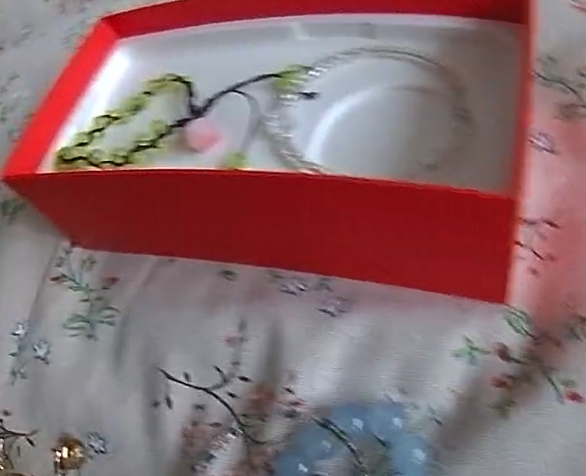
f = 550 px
* **the spot at pixel (413, 266) vs the spot at pixel (477, 461) closest:** the spot at pixel (477, 461)
* **the spot at pixel (4, 257) vs the spot at pixel (362, 455) closest:** the spot at pixel (362, 455)
* **the spot at pixel (305, 426) vs the spot at pixel (59, 196) closest:** the spot at pixel (305, 426)
* **sensor-to-spot at pixel (276, 461) distance:** 157 mm
* **the spot at pixel (276, 461) to the spot at pixel (477, 461) dist:** 62 mm
